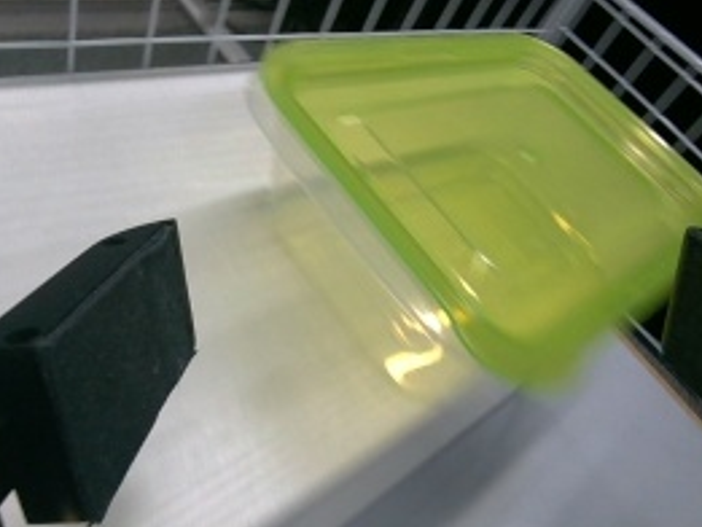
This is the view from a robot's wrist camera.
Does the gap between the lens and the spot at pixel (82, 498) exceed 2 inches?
yes
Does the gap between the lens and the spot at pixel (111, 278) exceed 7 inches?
no
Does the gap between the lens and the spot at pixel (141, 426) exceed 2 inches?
yes
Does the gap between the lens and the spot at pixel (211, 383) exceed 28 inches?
no
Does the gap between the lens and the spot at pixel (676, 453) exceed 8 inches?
yes
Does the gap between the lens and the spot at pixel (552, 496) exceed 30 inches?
no
